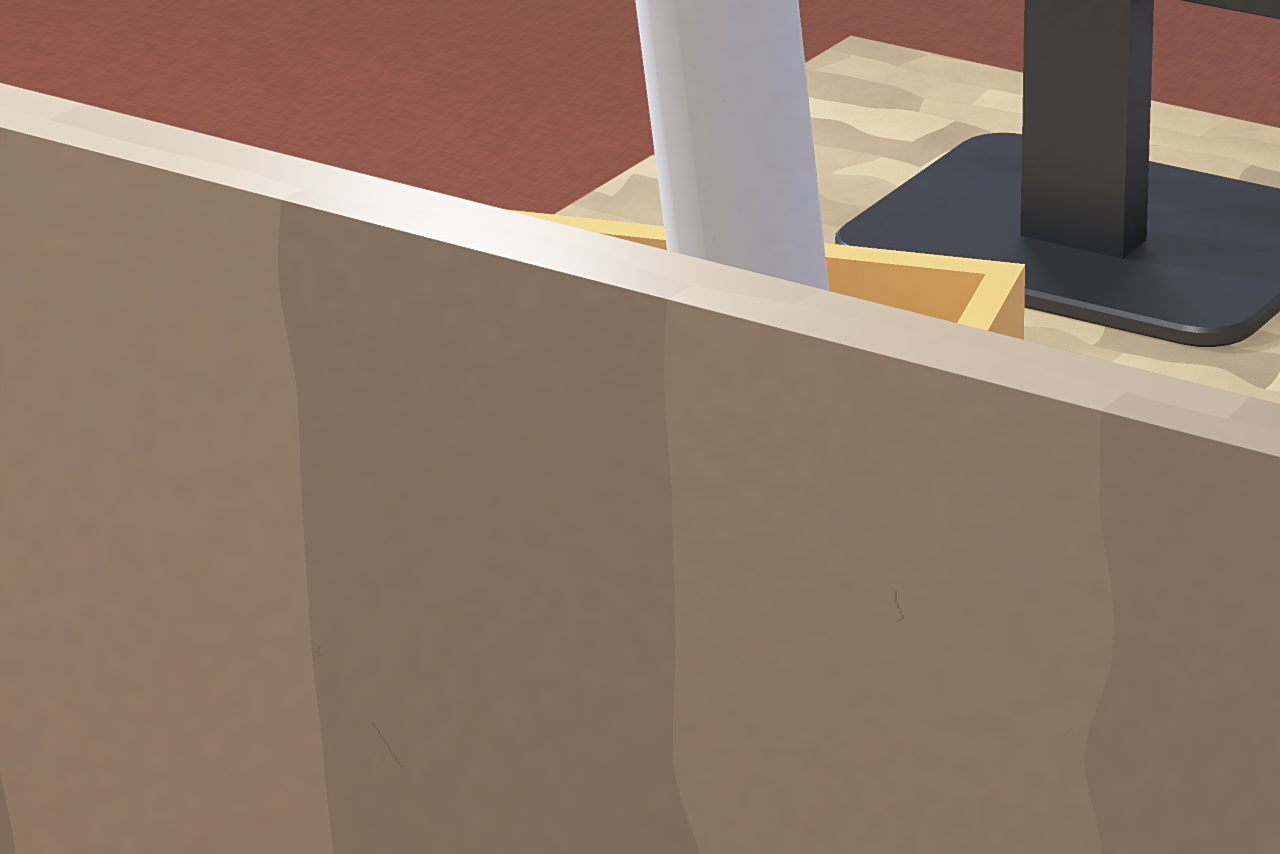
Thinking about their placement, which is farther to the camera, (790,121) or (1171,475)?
(790,121)

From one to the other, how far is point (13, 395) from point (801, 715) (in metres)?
0.213

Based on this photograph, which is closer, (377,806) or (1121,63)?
(377,806)

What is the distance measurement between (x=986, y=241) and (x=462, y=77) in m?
2.444

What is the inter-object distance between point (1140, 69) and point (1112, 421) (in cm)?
123.9

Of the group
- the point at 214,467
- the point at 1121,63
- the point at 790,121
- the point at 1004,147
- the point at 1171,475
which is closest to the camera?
the point at 1171,475

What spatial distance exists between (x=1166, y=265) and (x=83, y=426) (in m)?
1.146

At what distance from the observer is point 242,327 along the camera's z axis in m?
0.949

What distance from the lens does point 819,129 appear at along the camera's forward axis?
225.7 cm

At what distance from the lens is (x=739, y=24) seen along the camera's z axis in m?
1.177

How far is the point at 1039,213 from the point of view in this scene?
209.4cm

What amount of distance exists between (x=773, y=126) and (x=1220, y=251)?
0.920 meters

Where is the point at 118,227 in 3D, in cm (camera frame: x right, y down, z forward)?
(-11.4, -4.4, 95.9)

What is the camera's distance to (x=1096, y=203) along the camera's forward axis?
2.074 m

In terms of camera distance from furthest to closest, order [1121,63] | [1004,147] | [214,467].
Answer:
[1004,147]
[1121,63]
[214,467]

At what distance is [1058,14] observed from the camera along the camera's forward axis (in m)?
2.045

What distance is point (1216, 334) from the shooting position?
200.7 centimetres

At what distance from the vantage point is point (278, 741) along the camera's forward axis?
99.4 cm

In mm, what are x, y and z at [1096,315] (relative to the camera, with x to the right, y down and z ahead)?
(212, -52, 2033)

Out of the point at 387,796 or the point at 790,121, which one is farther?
the point at 790,121

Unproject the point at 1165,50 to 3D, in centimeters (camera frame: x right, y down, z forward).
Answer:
(54.4, -39.0, 452.7)

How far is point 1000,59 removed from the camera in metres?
4.515

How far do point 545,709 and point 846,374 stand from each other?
125 mm
